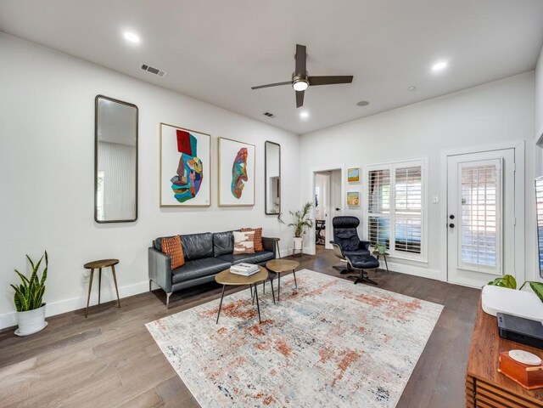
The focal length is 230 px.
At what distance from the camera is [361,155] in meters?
5.11

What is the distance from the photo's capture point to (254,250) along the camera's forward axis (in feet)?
14.3

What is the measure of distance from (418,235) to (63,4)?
5770mm

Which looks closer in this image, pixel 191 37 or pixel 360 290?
pixel 191 37

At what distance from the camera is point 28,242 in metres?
2.66

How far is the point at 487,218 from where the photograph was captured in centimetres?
356

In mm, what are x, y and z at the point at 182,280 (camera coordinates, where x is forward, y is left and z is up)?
(3105, 1204, -1031)

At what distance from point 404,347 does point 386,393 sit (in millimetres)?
684

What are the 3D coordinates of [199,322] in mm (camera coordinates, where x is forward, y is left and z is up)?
(2615, 820, -1353)

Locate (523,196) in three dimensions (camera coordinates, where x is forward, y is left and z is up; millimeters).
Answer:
(3281, -3621, 103)

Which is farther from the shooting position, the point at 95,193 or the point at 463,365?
the point at 95,193

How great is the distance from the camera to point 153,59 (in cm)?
303

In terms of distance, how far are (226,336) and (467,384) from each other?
1974 mm

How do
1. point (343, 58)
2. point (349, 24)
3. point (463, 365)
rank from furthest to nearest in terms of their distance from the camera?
point (343, 58)
point (349, 24)
point (463, 365)

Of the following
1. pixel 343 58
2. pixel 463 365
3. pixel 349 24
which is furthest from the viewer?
pixel 343 58

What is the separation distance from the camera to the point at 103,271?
3152 mm

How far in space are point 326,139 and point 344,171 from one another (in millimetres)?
961

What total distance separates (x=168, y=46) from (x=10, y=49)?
1.72 metres

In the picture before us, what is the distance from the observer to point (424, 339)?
7.61 ft

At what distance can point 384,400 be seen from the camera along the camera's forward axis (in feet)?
5.26

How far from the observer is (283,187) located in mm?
5875

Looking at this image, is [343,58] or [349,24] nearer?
[349,24]

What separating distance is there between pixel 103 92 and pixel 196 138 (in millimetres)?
1399
